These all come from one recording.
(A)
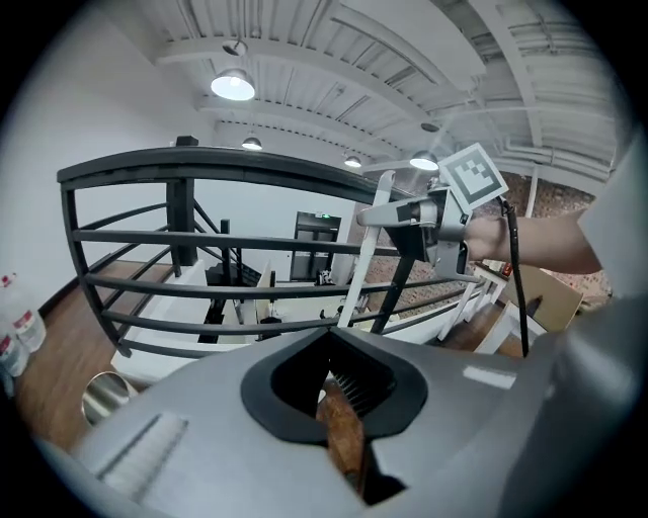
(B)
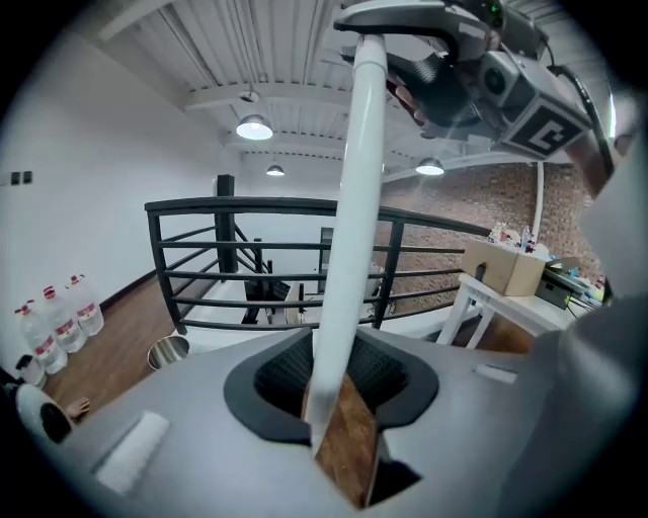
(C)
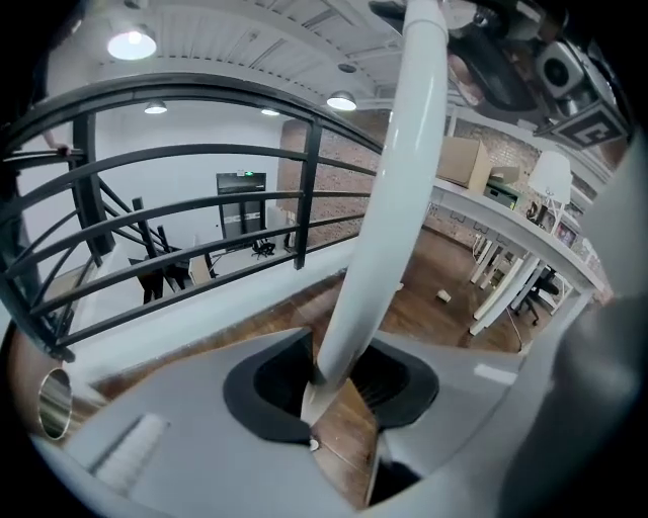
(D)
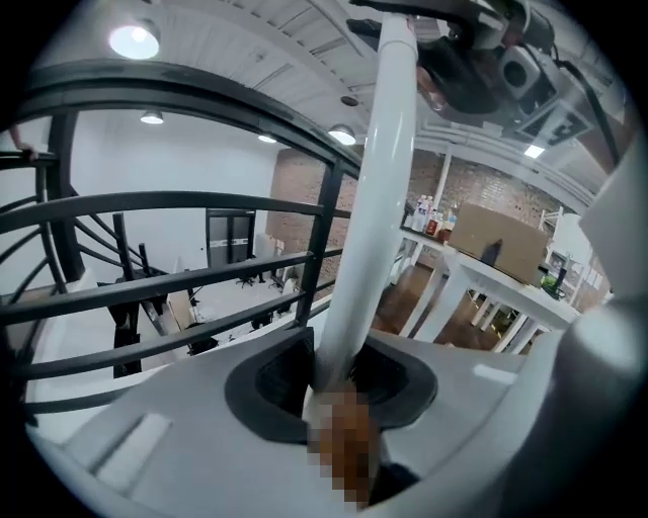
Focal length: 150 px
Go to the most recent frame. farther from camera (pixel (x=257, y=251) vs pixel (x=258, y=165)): pixel (x=257, y=251)
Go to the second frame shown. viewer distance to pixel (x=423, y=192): 13.0 feet
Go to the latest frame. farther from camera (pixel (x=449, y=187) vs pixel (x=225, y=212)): pixel (x=225, y=212)
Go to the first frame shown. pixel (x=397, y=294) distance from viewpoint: 2.4 feet
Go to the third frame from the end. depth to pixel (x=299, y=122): 9.5 feet
